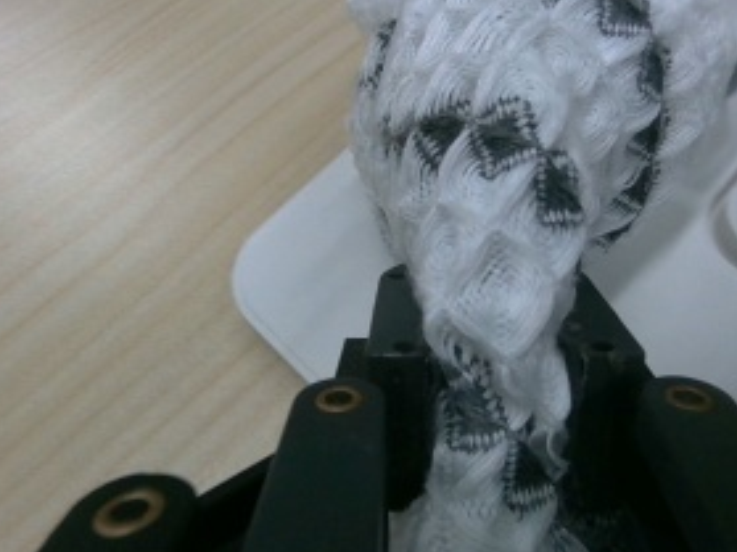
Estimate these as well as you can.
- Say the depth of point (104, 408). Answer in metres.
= 0.136
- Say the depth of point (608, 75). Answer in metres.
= 0.070
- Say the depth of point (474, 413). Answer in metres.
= 0.074
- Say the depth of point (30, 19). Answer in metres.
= 0.204
